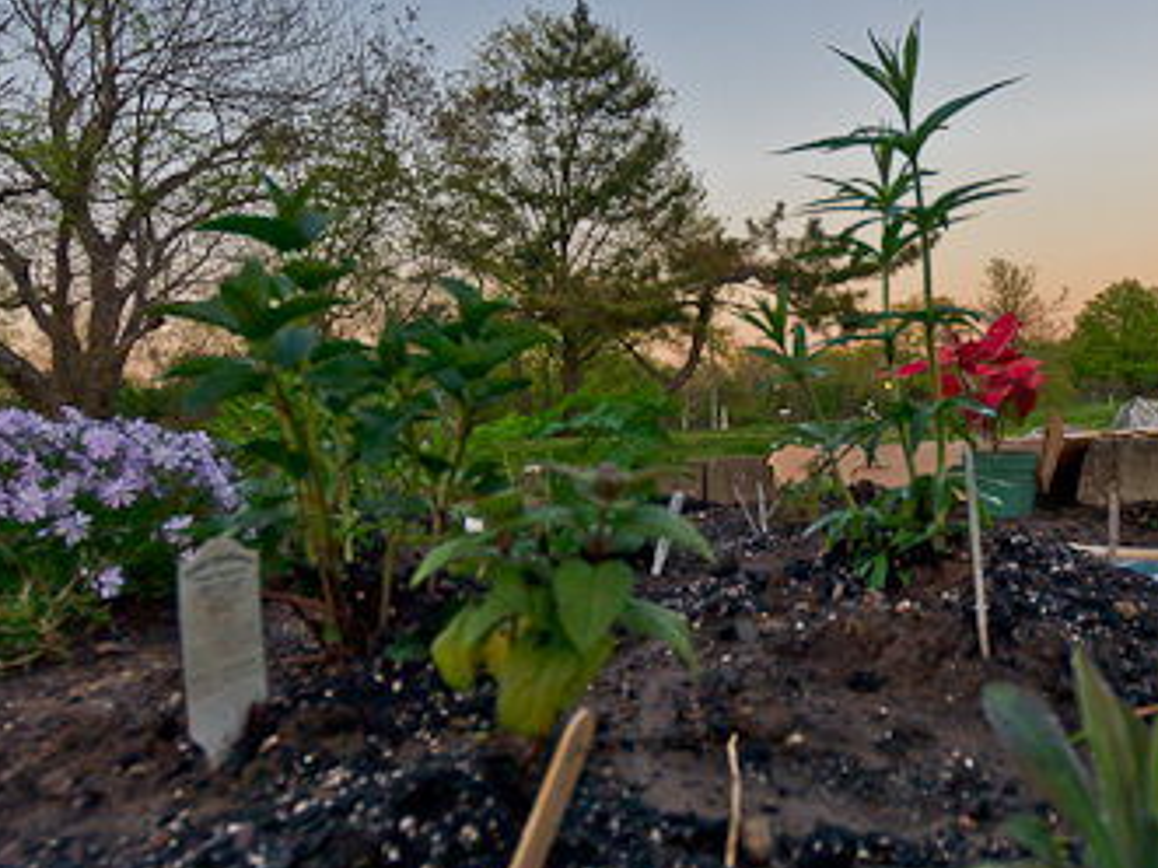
Input: What's the camera depth reading for the plant label stake near (537, 845)? Reply in plain English.
Output: I'd estimate 47.1 centimetres.
Input: is the point at (1131, 806) more distant from the lens than the white plant tag near (222, 645)
Output: No
Input: Tell me the distance from the viewpoint to the point at (1128, 866). Reply in plain English.
Output: Looks like 40.1 centimetres.
Input: how far away is the plant label stake near (537, 845) from the white plant tag near (222, 645)
Reply in plain English.
Output: Straight line: 26.3 centimetres.
Input: What's the distance between the point at (1128, 866) and the point at (1131, 806)? Reply in plain English.
Output: I get 1.9 centimetres.
